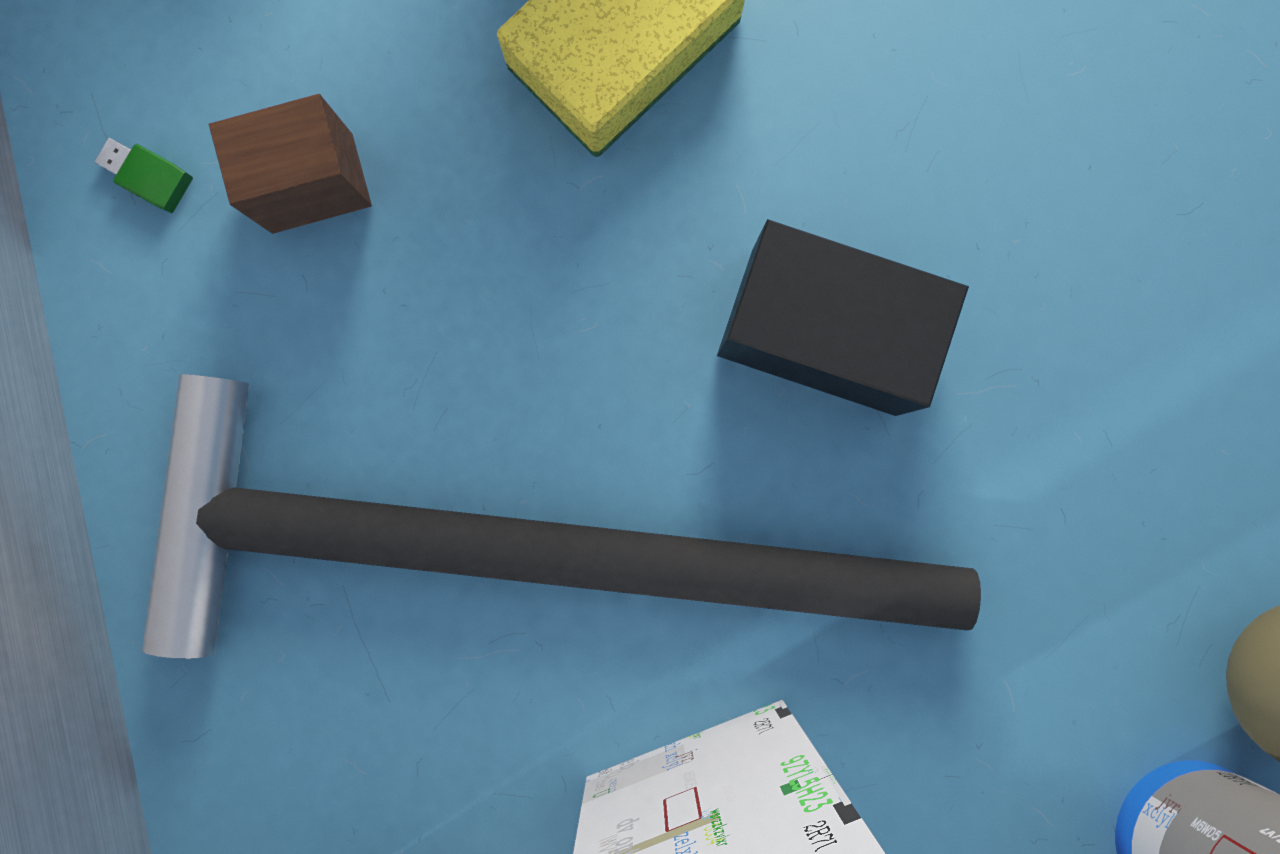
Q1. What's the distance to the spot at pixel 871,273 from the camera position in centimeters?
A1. 39.5 cm.

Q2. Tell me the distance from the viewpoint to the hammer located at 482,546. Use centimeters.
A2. 41.8 cm.

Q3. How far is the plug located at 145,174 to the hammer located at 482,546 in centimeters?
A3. 20.9 cm.

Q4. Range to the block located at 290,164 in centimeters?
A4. 40.3 cm.

